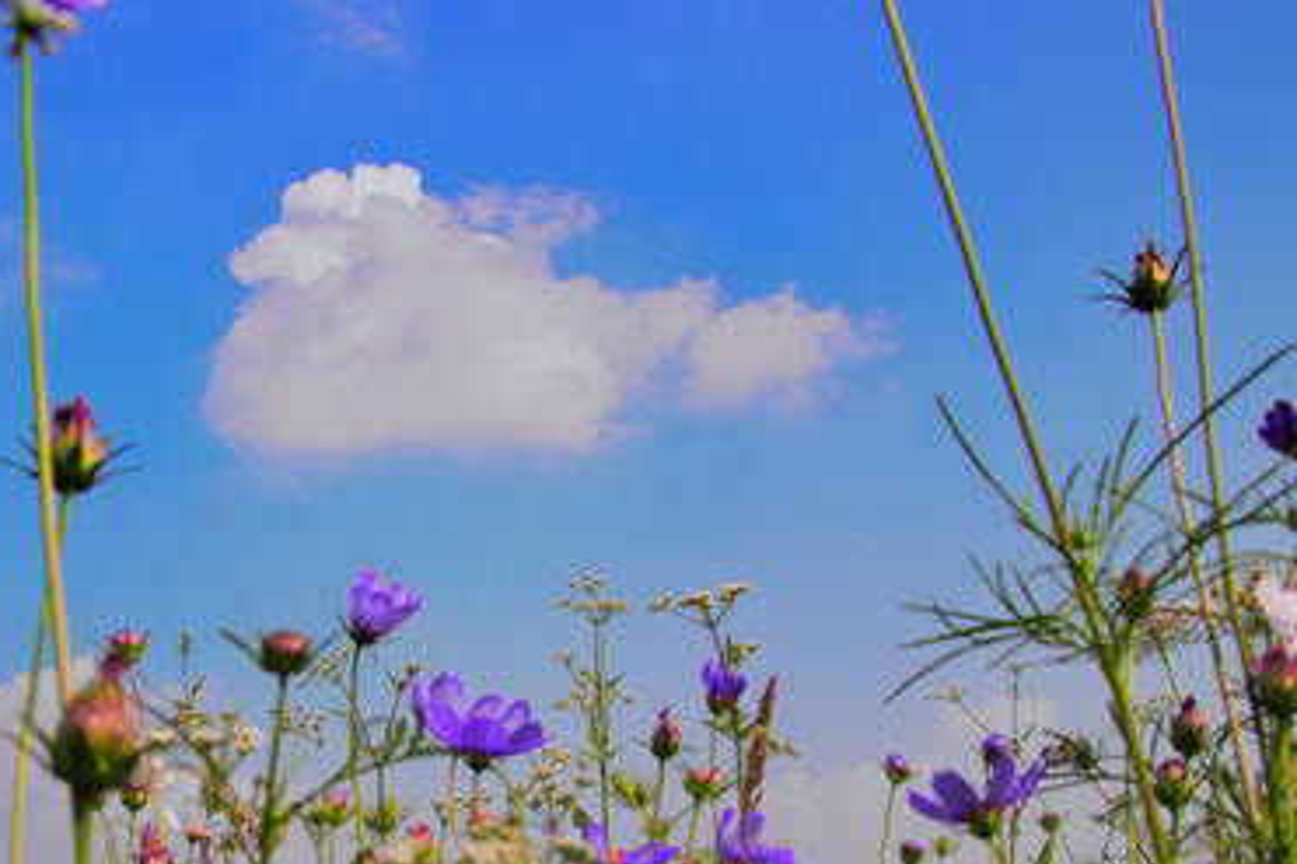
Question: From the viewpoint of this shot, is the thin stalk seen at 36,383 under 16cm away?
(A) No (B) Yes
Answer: A

